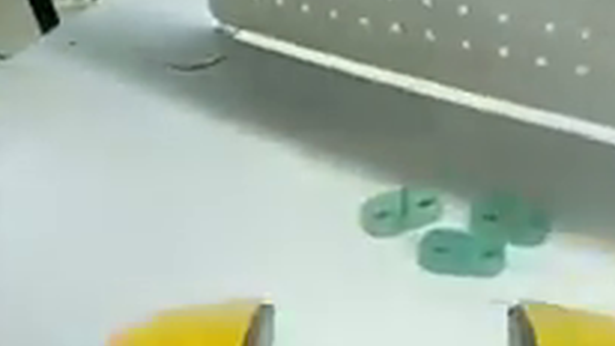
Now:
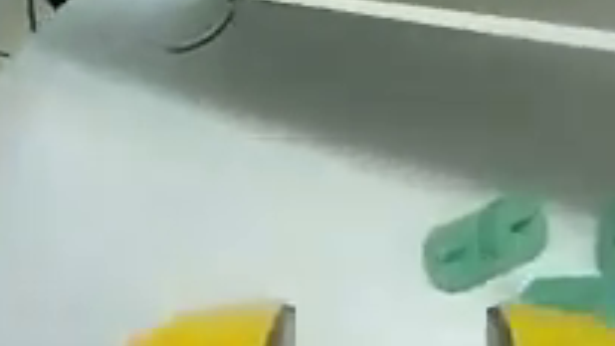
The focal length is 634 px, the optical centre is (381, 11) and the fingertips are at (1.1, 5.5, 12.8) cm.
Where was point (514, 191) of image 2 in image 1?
[422, 185]
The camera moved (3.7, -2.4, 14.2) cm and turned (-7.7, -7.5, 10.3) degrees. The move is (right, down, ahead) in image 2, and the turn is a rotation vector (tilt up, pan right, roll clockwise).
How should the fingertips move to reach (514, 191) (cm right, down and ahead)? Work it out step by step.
In image 1: (422, 185)
Lens distortion: small
With the camera's turn undone = (422, 185) rotated by (7.7, 7.5, -10.3) degrees = (527, 82)
Shift in y = 82 - 191 = -109 px
Pixels from centre = 82 - 11 = 71 px
Depth = (focal length × move down - pixels from centre × move ahead) / shift = (634 × (-2.4) - 71 × 14.2) / (-109) = (-1521.6 - 1008.2) / (-109) = -2529.8 / (-109) = 23.2 cm
Right of the camera ≈ 5.1 cm
Down from the camera ≈ 6.9 cm
From the fingertips = (right, down, depth) - fingertips = (5.1, 6.9, 23.2) - (1.1, 5.5, 12.8) = (4.0, 1.4, 10.4) cm
Would closing now pinch that exact spot? no
